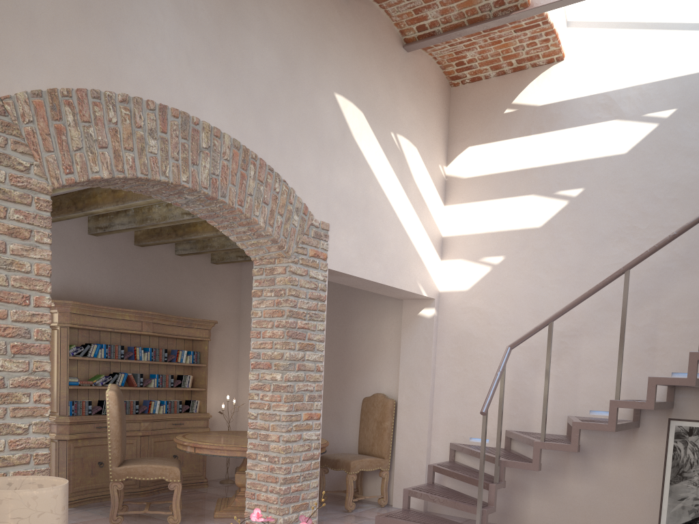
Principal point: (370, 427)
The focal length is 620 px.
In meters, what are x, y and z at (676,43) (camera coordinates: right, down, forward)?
(2.54, -3.18, 5.13)

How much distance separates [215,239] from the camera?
6760 mm

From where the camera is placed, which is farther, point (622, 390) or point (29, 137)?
point (622, 390)

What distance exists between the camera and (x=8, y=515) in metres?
2.64

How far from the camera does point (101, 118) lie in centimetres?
322

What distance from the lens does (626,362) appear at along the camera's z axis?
5442 millimetres

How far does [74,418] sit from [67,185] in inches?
125

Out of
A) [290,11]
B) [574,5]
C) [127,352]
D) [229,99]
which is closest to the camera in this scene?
[229,99]

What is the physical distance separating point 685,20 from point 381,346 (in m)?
3.91

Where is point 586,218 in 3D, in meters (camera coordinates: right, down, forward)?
(1.95, -1.88, 5.58)

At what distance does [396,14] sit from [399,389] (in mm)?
3391

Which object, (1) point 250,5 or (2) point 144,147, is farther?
(1) point 250,5

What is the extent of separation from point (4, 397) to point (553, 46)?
5369mm

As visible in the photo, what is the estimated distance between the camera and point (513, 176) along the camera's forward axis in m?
5.95

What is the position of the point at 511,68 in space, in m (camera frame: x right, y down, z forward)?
(1.34, -3.41, 5.87)

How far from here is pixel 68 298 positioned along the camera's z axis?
6146 mm

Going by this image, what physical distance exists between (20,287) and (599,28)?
5.30m

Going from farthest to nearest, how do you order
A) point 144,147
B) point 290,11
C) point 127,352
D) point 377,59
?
point 127,352 > point 377,59 > point 290,11 > point 144,147

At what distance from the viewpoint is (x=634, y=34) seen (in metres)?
5.31

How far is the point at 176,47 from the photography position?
3573 mm

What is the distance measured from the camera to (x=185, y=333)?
277 inches

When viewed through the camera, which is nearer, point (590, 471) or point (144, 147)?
point (144, 147)

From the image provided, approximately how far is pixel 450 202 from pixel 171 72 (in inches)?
134
